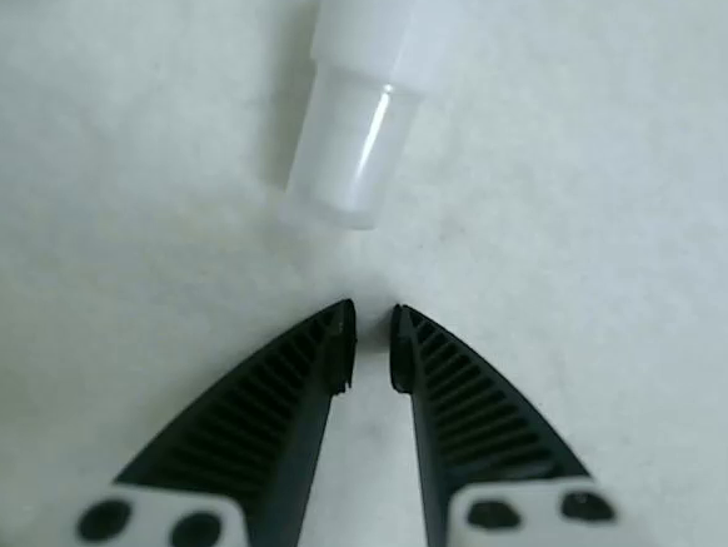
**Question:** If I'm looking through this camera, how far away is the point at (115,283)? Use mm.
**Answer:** 133

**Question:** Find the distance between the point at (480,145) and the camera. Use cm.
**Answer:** 13.8

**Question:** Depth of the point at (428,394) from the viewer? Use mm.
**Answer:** 104

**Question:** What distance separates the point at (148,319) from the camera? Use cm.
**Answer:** 13.7

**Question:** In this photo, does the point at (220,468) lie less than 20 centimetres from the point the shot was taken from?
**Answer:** Yes.

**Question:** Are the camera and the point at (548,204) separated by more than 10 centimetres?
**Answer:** Yes.

